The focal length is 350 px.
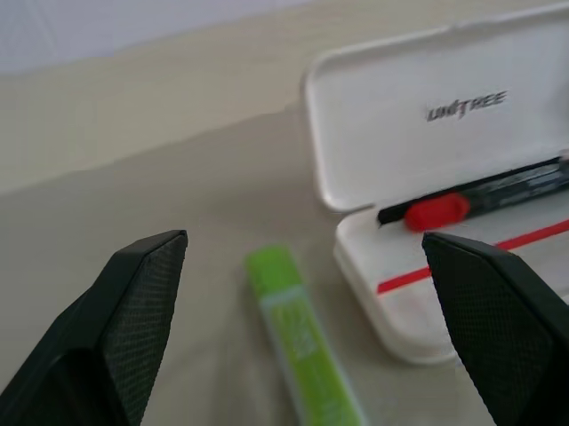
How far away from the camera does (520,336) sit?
6.4 centimetres

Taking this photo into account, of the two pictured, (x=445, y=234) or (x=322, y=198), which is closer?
(x=445, y=234)

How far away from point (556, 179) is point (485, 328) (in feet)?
0.579

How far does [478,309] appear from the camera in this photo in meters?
0.077

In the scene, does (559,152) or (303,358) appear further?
(559,152)

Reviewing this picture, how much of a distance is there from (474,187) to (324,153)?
9.0 centimetres

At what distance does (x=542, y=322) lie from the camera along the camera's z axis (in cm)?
6.0

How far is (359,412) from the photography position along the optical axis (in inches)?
5.04

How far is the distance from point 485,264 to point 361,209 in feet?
0.440

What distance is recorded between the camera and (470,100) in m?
0.197

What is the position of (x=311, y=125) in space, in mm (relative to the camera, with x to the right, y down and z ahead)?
(16, -50, 197)

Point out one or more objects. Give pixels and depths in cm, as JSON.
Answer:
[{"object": "green marker", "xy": [302, 341], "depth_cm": 15.1}]

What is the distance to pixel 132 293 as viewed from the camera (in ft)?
0.217

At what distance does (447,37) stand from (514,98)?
2.40 inches

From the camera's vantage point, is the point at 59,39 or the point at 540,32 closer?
the point at 540,32

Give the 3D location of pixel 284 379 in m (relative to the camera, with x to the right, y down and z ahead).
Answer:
(0.000, 0.073, 0.153)

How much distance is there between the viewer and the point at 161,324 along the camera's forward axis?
0.264ft

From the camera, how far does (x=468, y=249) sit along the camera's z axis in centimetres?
8.2
